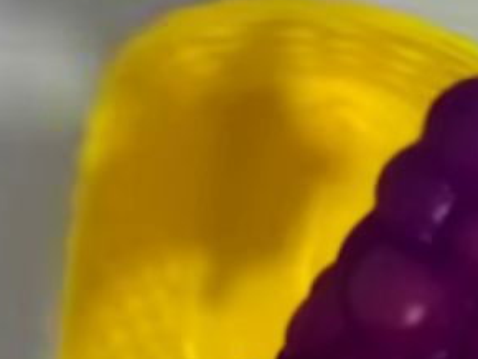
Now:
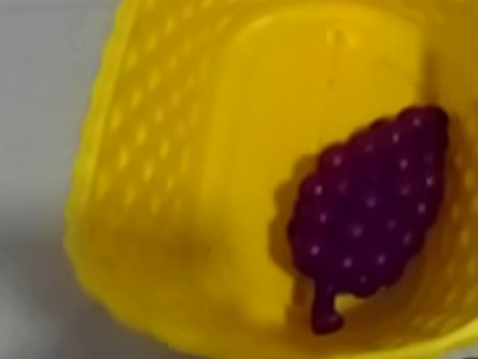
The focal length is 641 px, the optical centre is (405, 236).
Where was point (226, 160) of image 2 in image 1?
[214, 258]
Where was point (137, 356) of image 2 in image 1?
out of view
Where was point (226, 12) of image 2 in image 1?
[212, 95]
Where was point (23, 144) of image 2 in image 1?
[8, 207]
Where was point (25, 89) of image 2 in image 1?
[4, 144]
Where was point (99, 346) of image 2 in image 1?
out of view
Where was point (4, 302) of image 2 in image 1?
out of view
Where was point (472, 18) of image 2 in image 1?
out of view
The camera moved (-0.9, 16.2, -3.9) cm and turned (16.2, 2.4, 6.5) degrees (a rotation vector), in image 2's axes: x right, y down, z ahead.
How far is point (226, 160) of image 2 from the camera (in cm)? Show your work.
In image 1: (214, 258)
Lens distortion: too large to triangulate
Estimated depth ~ 35.6 cm
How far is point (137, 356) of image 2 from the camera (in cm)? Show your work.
In image 1: out of view, so can't triangulate
Estimated depth ~ 33.3 cm
